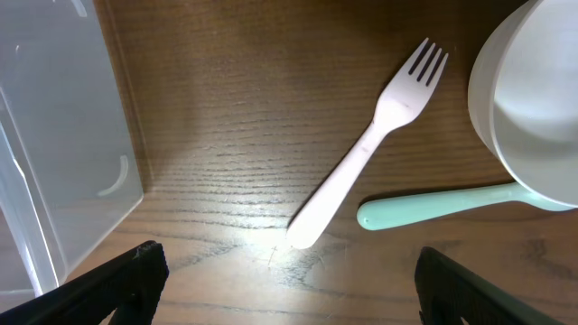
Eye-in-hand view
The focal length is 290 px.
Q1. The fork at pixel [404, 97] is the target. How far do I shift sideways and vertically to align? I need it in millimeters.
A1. Right by 68 millimetres; up by 34 millimetres

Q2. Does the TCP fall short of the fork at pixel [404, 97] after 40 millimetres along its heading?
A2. Yes

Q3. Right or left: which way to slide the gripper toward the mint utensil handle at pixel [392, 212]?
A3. Right

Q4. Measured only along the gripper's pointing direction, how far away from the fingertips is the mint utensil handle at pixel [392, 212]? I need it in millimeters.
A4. Around 97 millimetres

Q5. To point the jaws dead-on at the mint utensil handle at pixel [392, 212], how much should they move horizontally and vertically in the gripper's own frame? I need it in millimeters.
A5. Right by 72 millimetres; down by 44 millimetres

